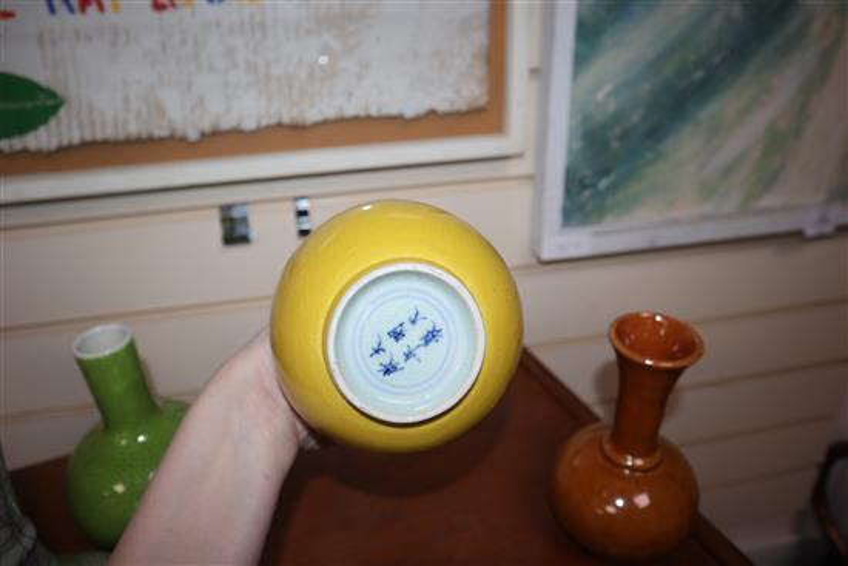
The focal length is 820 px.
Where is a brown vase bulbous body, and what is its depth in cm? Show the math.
Position in the image: (623, 498)
Endpoints: (554, 474), (691, 523)
Apparent span = √((691 - 554)² + (523 - 474)²) = 145 px
Actual span ≈ 11.2 cm
Distance = focal length × actual span / apparent span = 820 × 11.2 / 145 = 63.3 cm
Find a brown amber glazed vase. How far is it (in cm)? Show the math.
Position in the image: (632, 452)
Endpoints: (611, 557), (657, 316)
Apparent span = √((657 - 611)² + (557 - 316)²) = 245 px
Actual span ≈ 18.9 cm
Distance = focal length × actual span / apparent span = 820 × 18.9 / 245 = 63.3 cm
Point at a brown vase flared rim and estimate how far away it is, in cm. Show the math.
Position in the image: (649, 360)
Endpoints: (608, 332), (702, 352)
Apparent span = √((702 - 608)² + (352 - 332)²) = 96 px
Actual span ≈ 7.1 cm
Distance = focal length × actual span / apparent span = 820 × 7.1 / 96 = 60.6 cm
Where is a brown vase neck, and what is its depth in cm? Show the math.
Position in the image: (646, 381)
Endpoints: (628, 466), (660, 315)
Apparent span = √((660 - 628)² + (466 - 315)²) = 154 px
Actual span ≈ 11.9 cm
Distance = focal length × actual span / apparent span = 820 × 11.9 / 154 = 63.4 cm
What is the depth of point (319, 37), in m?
0.742
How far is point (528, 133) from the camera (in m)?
0.850
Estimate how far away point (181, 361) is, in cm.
87.5
